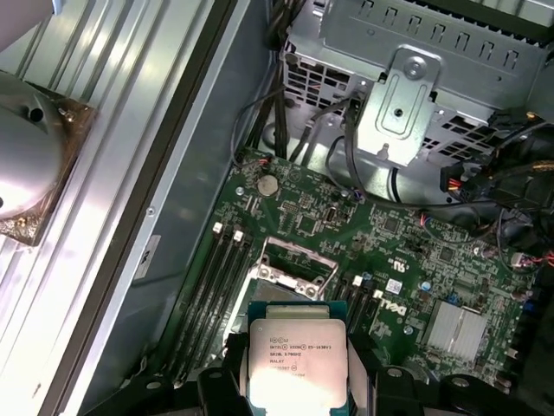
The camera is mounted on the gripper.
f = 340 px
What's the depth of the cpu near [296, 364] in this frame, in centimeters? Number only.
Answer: 14.3
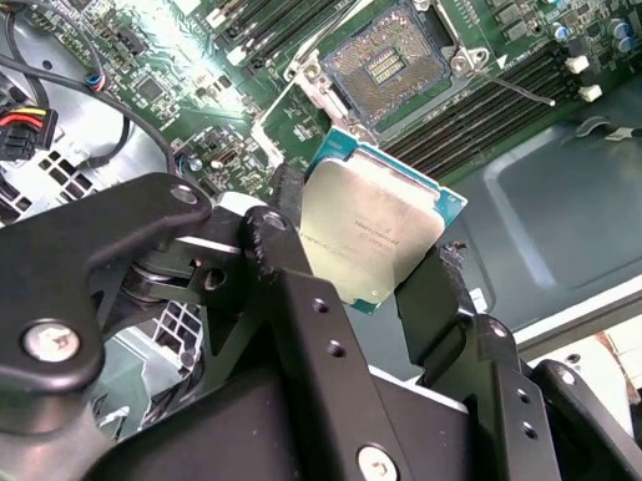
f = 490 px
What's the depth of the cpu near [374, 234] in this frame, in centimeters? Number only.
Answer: 14.5
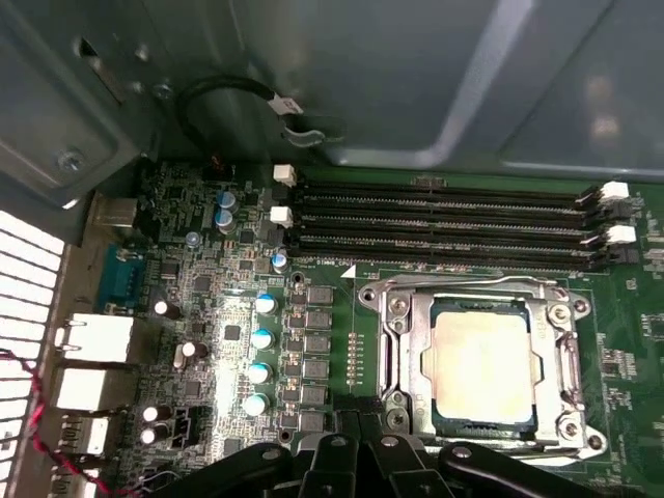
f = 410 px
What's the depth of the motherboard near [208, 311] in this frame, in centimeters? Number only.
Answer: 18.1
